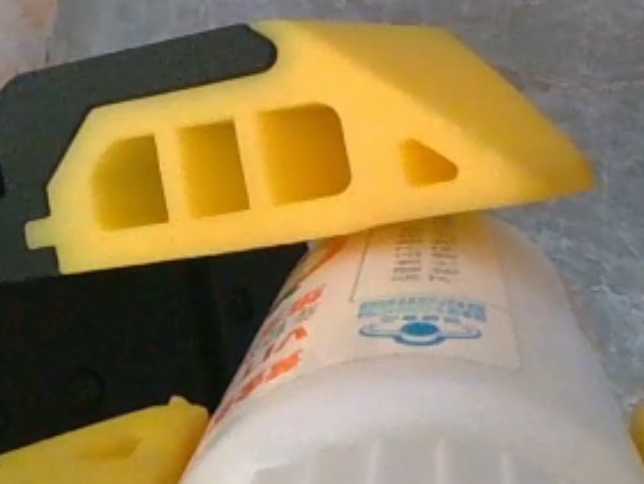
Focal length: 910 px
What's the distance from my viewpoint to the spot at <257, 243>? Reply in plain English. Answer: 109 mm or so.
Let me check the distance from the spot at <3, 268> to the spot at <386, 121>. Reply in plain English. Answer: Roughly 58 mm.
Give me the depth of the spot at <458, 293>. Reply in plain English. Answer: The depth is 87 mm.
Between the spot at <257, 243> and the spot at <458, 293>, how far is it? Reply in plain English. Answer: They're about 30 mm apart.
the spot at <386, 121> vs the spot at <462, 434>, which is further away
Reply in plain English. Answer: the spot at <386, 121>
